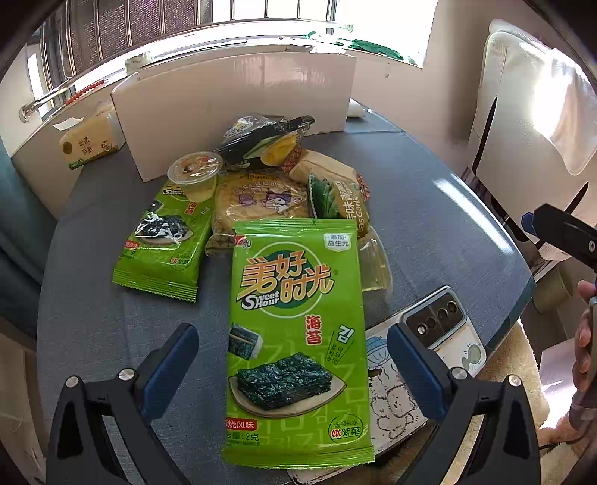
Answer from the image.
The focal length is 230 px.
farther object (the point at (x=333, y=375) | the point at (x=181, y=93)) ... The point at (x=181, y=93).
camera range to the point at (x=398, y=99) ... 52.3 centimetres.
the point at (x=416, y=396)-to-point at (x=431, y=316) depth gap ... 6.5 centimetres.
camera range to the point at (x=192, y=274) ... 14.6 centimetres.
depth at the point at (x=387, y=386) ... 11.2 centimetres.
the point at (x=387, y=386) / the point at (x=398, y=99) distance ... 74.6 centimetres.
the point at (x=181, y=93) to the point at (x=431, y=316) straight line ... 28.6 centimetres.
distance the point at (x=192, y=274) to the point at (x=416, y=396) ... 14.8 centimetres.
